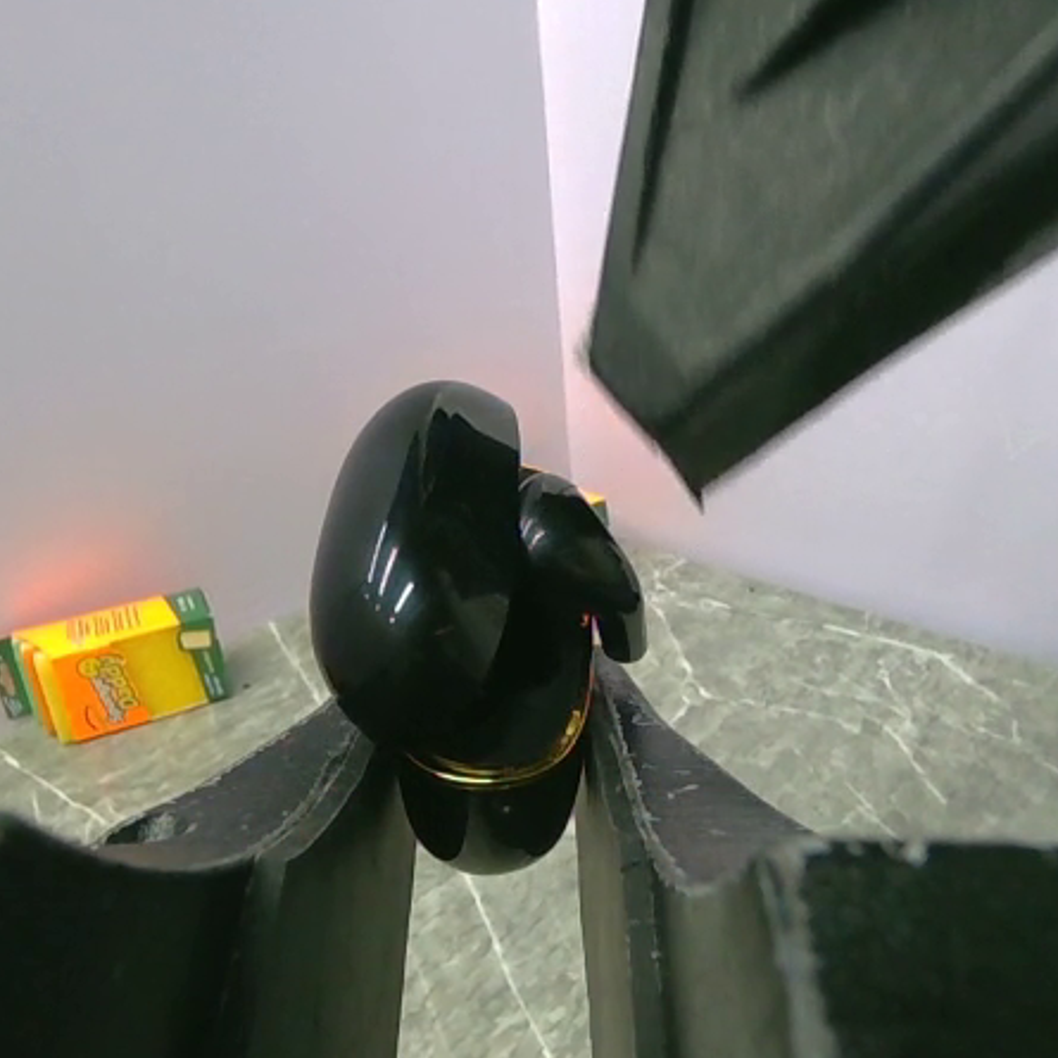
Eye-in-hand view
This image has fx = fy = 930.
1. Am I right that the black earbud at (x=469, y=569) is wider than 0.02 meters? (Y/N)
Y
2. The black earbud at (x=469, y=569): how long in meters? Roughly is fine. Tell me briefly.
Roughly 0.05 meters.
3. How far is the black earbud at (x=469, y=569) from me, looking through this camera in meters? Roughly is fine. Tell me briefly.
Somewhere near 0.10 meters.
